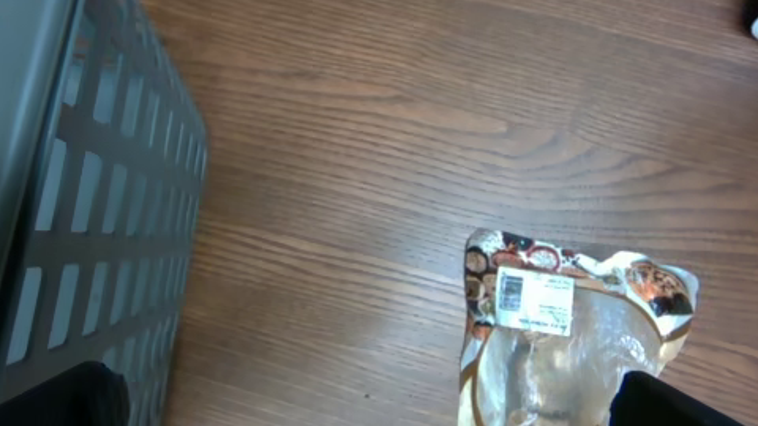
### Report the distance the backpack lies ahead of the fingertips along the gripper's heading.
I can't answer that: there isn't a backpack in the photo.

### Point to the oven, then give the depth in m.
No oven in view, so I can't say.

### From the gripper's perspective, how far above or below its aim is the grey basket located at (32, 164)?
Looks like 0.035 m up.

